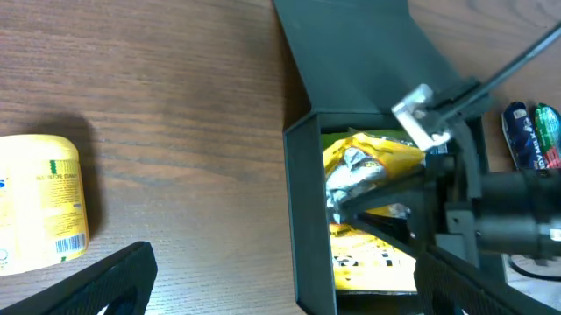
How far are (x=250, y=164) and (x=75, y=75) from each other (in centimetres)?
18.1

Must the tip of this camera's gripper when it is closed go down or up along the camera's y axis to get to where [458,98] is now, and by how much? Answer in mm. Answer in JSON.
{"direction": "up", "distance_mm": 72}

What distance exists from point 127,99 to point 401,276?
30.0cm

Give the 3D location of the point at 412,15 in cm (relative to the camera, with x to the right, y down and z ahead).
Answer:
(18.4, -20.4, 40.3)

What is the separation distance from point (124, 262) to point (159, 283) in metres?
0.210

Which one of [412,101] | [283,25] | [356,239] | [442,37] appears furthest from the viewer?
[442,37]

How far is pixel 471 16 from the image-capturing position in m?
0.443

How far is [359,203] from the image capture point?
23.8cm

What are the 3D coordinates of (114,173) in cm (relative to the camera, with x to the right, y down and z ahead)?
(-15.4, 1.4, 25.8)

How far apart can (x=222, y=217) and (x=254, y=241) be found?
42 mm

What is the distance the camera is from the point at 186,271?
0.874 ft

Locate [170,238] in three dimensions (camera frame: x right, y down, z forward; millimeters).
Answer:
(-106, 75, 266)

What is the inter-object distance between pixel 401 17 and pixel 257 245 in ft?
1.149

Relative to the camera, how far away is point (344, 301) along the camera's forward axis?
0.873 ft

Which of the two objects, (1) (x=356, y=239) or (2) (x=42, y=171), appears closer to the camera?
(2) (x=42, y=171)

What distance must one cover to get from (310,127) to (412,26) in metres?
0.245

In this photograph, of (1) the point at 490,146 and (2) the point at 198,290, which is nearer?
(2) the point at 198,290

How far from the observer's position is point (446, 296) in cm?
7.8

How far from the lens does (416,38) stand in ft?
1.181

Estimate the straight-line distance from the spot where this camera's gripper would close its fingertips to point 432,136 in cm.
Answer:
14.2

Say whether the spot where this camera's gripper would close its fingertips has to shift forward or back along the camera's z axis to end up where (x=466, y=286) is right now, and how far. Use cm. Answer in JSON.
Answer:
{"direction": "back", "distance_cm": 2.6}

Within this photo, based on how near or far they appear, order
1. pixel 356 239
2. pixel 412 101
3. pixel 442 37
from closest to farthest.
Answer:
pixel 412 101 < pixel 356 239 < pixel 442 37

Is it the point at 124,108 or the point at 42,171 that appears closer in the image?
the point at 42,171

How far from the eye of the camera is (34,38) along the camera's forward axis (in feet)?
0.825

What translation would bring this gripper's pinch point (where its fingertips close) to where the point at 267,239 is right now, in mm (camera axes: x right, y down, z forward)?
(-15, 50, 200)

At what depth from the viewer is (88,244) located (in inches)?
8.89

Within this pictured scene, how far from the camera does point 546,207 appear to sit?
16.5 centimetres
